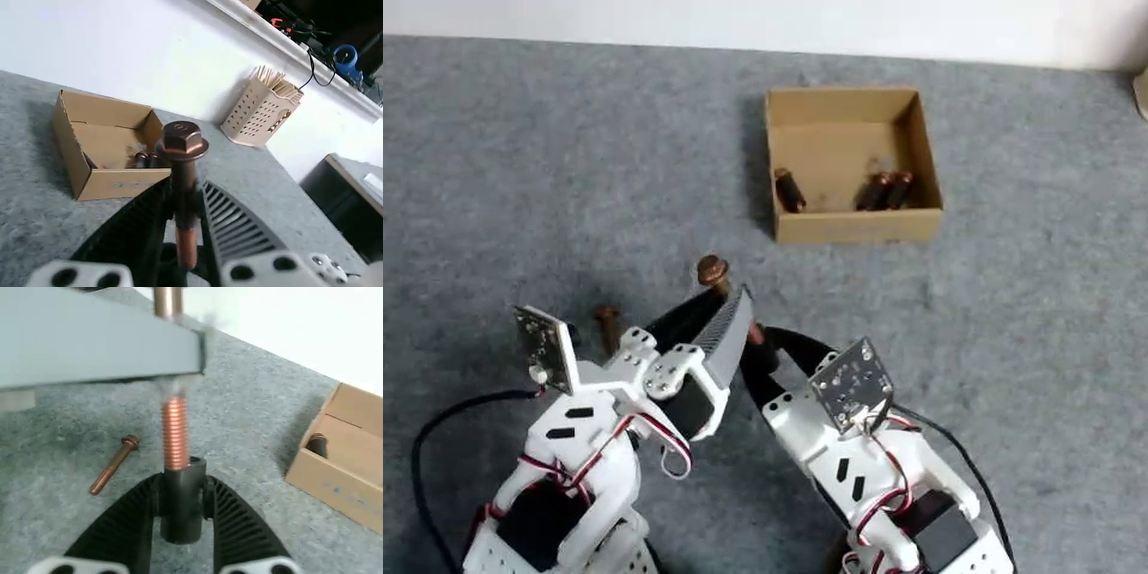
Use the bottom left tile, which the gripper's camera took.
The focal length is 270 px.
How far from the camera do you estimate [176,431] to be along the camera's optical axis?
114mm

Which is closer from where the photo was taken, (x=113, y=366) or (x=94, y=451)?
(x=113, y=366)

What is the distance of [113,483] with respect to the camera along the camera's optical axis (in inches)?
10.52

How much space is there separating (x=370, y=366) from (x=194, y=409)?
0.905ft

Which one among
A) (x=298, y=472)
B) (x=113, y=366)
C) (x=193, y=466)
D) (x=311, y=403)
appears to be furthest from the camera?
(x=311, y=403)

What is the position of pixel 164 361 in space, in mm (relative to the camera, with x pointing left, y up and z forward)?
(11, 23, 91)

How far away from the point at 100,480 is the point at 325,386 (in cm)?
36.0

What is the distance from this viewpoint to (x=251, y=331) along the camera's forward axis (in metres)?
0.506

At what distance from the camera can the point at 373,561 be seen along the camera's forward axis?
0.759 ft

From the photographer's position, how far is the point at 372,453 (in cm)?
32.5

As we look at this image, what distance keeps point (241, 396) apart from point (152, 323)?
0.317 m

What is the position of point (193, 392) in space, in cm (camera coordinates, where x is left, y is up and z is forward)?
(0.6, 5.4, 38.6)

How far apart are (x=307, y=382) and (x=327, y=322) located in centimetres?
9.3

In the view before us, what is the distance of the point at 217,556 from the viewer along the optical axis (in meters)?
0.084

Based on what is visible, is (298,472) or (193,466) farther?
(298,472)

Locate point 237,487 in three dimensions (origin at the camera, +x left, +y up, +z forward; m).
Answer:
(-0.040, -0.058, 0.276)

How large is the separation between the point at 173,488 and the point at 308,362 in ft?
1.408

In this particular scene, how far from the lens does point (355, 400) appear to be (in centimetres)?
33.8

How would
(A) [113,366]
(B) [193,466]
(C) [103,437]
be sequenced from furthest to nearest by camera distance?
(C) [103,437] > (B) [193,466] > (A) [113,366]

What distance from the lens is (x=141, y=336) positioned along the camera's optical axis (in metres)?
0.081

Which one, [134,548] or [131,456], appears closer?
[134,548]

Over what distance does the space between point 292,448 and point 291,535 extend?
11.1 cm

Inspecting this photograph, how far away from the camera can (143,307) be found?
627mm
